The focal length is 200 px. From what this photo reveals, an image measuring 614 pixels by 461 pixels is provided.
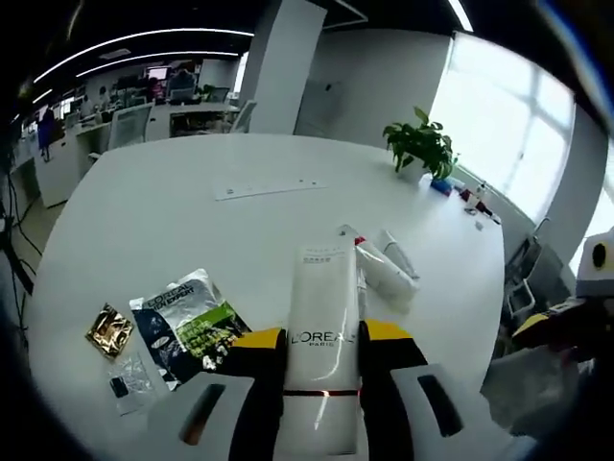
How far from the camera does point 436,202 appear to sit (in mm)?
771

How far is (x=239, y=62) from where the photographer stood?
4094 mm

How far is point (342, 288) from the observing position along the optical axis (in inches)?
4.66

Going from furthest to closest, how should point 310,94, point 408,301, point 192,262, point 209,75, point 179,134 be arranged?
point 209,75 → point 310,94 → point 179,134 → point 408,301 → point 192,262

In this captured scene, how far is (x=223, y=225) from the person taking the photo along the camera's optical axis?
0.329m

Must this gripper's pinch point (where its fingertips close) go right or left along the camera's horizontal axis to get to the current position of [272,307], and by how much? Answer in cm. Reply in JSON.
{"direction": "left", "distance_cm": 4.4}

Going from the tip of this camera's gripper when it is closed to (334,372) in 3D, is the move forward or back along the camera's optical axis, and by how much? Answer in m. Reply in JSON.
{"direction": "back", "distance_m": 0.045}

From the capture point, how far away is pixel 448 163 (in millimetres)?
749

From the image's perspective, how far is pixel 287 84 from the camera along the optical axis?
2.337m

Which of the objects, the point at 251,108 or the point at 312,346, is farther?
the point at 251,108

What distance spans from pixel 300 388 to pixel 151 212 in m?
0.393

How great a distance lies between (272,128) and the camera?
271.4cm

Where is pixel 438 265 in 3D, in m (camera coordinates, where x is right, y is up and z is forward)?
(0.287, -0.079, 0.385)

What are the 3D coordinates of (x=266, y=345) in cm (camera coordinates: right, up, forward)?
(-2.1, -5.5, 8.4)

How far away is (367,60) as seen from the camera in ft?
7.082

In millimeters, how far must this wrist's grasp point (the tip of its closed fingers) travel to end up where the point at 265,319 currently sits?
118

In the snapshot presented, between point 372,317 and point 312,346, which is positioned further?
point 372,317

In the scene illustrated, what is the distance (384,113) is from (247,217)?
2.740 meters

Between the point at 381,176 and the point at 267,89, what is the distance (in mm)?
2403

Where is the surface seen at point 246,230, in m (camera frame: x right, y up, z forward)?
(-0.110, -0.001, 0.333)

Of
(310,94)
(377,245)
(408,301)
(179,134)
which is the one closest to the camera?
(408,301)

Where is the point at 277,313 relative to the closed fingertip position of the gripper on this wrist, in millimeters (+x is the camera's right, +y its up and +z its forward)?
(-37, -49, 103)

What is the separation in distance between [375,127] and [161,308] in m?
2.970

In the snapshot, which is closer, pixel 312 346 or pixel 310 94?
pixel 312 346

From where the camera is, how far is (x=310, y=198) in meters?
0.479

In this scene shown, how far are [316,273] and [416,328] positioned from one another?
0.738 ft

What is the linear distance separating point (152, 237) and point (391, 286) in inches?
15.26
